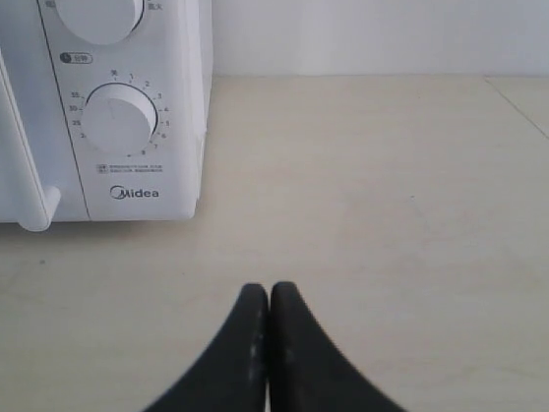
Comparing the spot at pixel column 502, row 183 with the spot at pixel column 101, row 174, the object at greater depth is the spot at pixel column 502, row 183.
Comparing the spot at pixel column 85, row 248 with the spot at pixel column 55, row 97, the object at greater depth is the spot at pixel column 85, row 248.
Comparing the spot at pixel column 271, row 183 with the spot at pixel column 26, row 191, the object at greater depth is the spot at pixel column 271, row 183.
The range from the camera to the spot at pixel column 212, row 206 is 42.7 cm.
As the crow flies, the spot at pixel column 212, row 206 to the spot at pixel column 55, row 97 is 16.1 cm.
